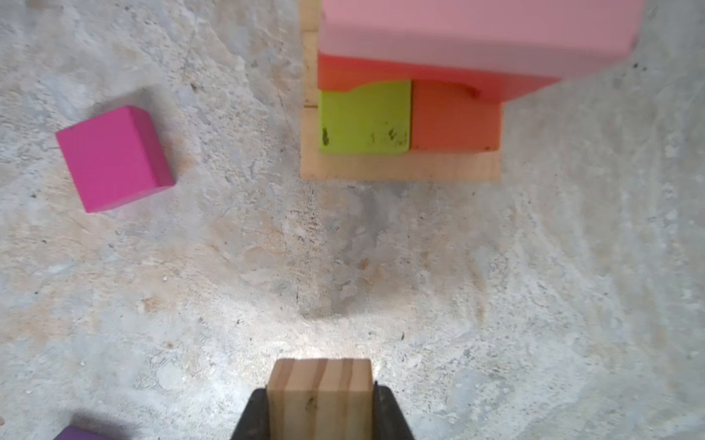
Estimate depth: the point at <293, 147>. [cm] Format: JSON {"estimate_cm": 14}
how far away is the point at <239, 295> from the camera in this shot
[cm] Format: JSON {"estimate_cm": 14}
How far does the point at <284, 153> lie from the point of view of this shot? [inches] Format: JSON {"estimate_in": 5}
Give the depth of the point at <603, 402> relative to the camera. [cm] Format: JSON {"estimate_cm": 16}
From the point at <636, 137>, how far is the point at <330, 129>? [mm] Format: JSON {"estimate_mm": 132}
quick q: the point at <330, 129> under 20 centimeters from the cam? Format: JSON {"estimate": true}
